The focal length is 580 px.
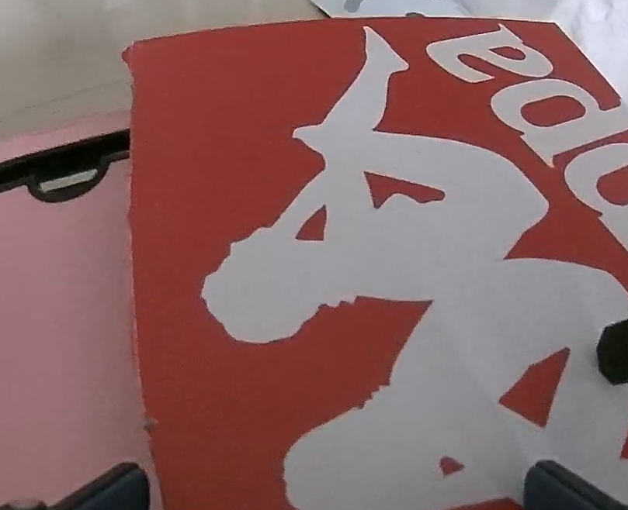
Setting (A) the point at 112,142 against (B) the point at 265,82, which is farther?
(A) the point at 112,142

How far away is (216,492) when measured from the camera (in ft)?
0.459

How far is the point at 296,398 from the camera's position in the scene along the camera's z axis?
15.9 centimetres

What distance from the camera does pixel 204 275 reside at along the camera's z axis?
0.602ft

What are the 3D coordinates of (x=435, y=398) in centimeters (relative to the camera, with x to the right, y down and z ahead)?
(3.5, 4.1, 16.0)

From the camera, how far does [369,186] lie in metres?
0.212

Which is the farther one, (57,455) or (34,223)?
(34,223)

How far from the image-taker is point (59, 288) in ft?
0.753

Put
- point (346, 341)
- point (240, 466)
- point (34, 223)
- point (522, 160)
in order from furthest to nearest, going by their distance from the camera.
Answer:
point (34, 223), point (522, 160), point (346, 341), point (240, 466)

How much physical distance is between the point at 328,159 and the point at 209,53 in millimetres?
93

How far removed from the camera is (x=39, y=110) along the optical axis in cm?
72.2

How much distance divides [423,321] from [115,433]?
0.375 ft

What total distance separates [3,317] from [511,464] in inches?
7.97

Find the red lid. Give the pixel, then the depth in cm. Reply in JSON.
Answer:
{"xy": [401, 301], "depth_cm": 18.1}

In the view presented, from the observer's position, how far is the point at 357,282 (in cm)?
18.5

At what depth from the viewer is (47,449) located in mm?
186

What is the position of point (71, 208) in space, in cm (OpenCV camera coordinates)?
(-11.4, -2.4, 25.8)

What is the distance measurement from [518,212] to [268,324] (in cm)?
10.4
